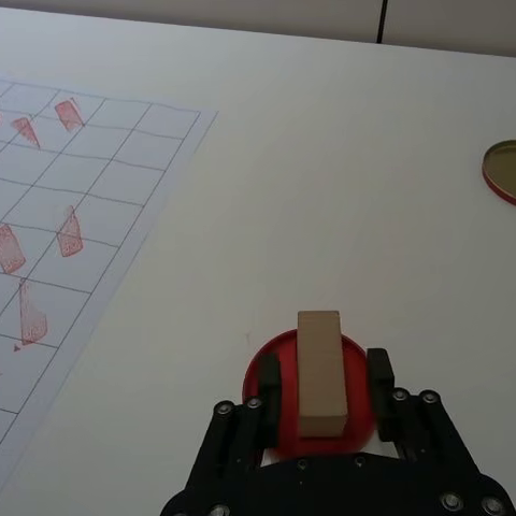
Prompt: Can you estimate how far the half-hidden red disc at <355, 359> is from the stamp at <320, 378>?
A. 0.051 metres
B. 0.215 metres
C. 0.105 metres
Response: A

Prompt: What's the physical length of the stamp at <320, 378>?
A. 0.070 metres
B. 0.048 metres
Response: B

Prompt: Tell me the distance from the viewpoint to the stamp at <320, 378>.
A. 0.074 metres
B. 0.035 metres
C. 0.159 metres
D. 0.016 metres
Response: C

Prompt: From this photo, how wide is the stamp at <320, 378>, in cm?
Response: 1.7 centimetres

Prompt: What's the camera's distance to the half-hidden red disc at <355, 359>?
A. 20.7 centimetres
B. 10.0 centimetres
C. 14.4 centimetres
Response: A

